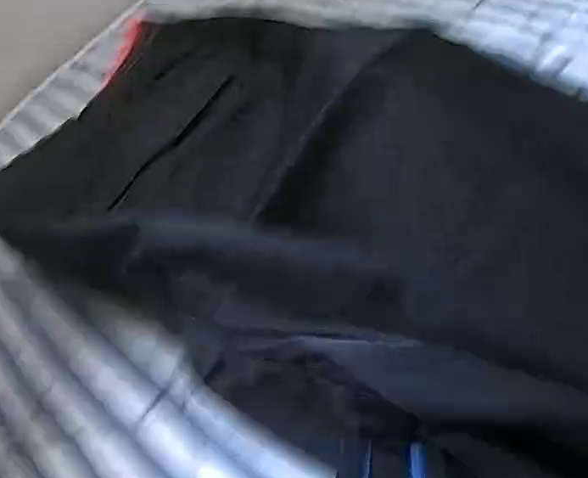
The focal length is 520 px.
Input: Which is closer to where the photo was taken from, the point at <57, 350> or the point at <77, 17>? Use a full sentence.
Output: Of the point at <57, 350> and the point at <77, 17>, the shallower in depth is the point at <57, 350>.
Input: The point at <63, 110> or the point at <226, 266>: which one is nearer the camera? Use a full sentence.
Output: Comparing the point at <63, 110> with the point at <226, 266>, the nearer to the camera is the point at <226, 266>.
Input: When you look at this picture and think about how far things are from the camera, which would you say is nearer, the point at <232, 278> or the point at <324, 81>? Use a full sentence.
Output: Of the two, the point at <232, 278> and the point at <324, 81>, the one nearest the camera is the point at <232, 278>.
